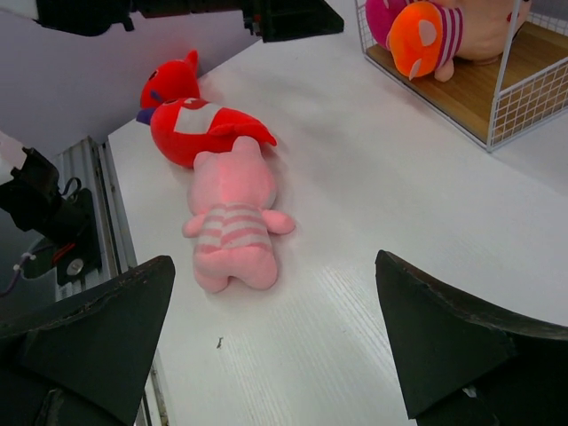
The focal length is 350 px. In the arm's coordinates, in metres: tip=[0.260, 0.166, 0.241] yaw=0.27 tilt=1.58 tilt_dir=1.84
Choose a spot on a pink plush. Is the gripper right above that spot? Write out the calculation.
Pink plush: pixel (232, 195)
Spot straight below the gripper: (353, 389)
Offset right in the picture ~ -0.104 m
Offset up in the picture ~ 0.200 m
Picture right, in the arm's axes = (cos(yaw), sin(yaw)) = (cos(0.27), sin(0.27)) = (0.964, 0.267)
Picture up, in the arm's axes = (-sin(yaw), cos(yaw)) = (-0.267, 0.964)
Move = offset right * picture right + offset up * picture up = -0.104 * (0.964, 0.267) + 0.200 * (-0.267, 0.964) = (-0.154, 0.165) m
Goal = tip + move = (0.260, 0.166) + (-0.154, 0.165) = (0.106, 0.331) m
Distance to move = sqrt((-0.154)**2 + 0.165**2) = 0.226 m
Lined up (within 0.02 m)? 0.226 >= 0.02, so no
